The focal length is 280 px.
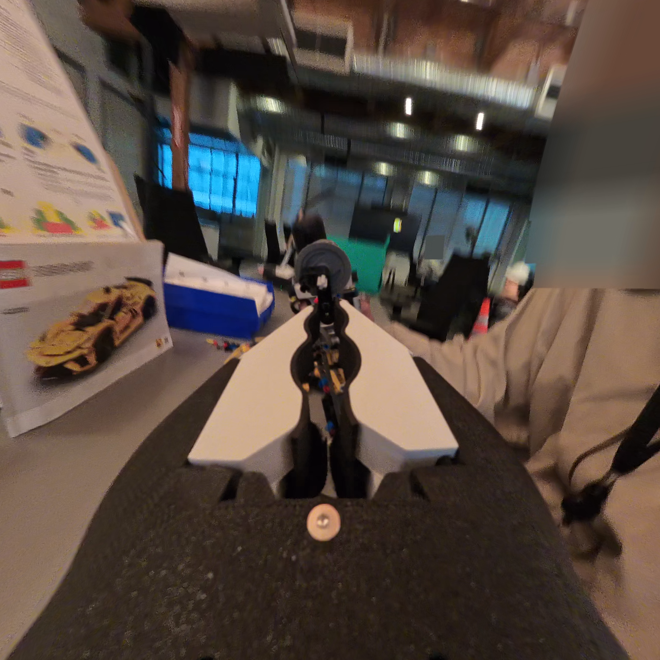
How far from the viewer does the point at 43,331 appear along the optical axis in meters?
0.289

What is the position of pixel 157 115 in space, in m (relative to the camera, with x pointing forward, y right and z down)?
(4.928, -3.062, -3.815)

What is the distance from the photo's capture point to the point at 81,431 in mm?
306

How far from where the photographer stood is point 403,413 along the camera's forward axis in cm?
7.5

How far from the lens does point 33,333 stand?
0.280 meters

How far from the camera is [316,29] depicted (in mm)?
2767

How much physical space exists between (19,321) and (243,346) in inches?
13.21

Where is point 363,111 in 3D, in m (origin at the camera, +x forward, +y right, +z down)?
(4.855, 0.588, -3.836)

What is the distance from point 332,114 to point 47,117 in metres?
5.859

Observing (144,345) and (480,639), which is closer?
(480,639)

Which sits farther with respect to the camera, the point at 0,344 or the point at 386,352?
the point at 0,344

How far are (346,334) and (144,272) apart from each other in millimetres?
452

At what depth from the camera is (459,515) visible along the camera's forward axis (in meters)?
0.051

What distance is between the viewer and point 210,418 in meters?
0.073

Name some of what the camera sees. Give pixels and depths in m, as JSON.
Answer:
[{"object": "beige sleeve", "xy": [536, 357], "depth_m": 0.413}, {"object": "round grey disc", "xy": [323, 266], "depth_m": 0.136}, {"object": "printed board", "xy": [46, 143], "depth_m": 0.362}]

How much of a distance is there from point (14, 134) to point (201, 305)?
0.342 metres

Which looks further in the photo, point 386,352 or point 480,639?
point 386,352

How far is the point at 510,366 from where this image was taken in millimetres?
444
